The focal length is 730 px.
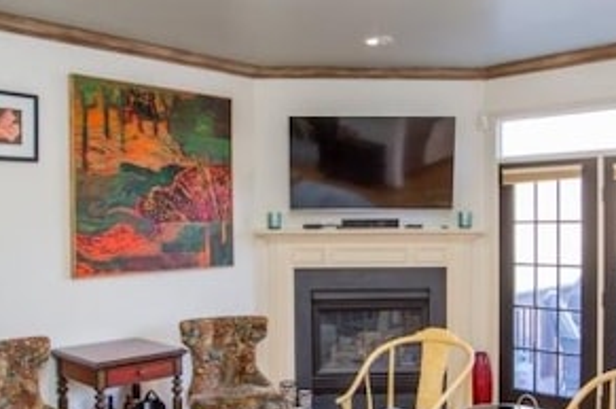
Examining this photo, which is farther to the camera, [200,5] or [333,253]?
[333,253]

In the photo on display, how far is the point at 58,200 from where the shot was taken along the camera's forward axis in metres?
4.63

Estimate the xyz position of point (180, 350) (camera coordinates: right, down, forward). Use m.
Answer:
(-0.76, 0.89, 4.46)

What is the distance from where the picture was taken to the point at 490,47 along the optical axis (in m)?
4.90

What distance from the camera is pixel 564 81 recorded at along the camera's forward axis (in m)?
5.14

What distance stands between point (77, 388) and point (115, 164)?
1433 mm

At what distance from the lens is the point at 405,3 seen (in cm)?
397

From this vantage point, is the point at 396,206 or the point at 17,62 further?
the point at 396,206

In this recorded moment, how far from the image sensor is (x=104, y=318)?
481cm

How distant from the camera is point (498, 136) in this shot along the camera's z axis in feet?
18.1

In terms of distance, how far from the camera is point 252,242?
5.62 meters

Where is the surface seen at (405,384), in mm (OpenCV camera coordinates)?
(734, 1347, 5357)

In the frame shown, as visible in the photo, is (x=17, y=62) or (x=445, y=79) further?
(x=445, y=79)

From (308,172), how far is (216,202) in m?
0.70

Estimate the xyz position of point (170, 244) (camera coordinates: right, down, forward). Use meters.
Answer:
(-0.93, 0.28, 5.13)

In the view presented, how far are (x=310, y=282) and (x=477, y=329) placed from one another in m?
1.34

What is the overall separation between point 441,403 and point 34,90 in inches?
118

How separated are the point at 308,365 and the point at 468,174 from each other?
6.22 feet

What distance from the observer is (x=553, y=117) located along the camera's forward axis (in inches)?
207

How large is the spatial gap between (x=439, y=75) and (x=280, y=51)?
127 centimetres

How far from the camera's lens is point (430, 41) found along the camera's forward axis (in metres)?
4.75
